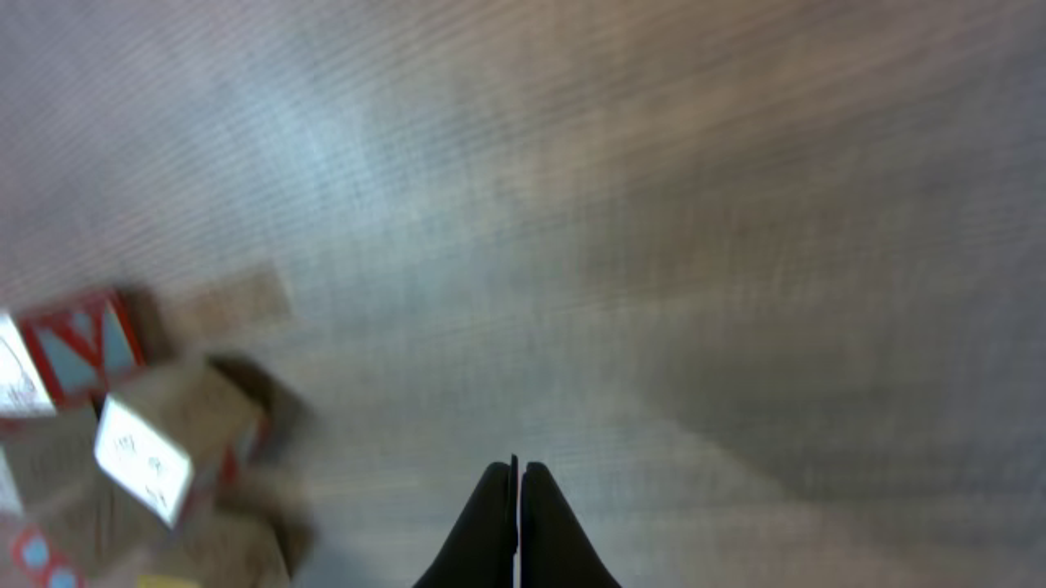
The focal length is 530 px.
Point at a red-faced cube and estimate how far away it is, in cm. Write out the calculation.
Location: (71, 351)
Opposite edges: (51, 306), (76, 404)
Apparent size = sqrt((76 - 51)^2 + (404 - 306)^2) = 101 px
True size: about 3.0 cm
Depth = focal length * true size / apparent size = 530 * 3.0 / 101 = 15.7 cm
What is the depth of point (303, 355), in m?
0.155
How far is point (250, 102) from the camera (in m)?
0.134
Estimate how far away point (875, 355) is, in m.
0.106
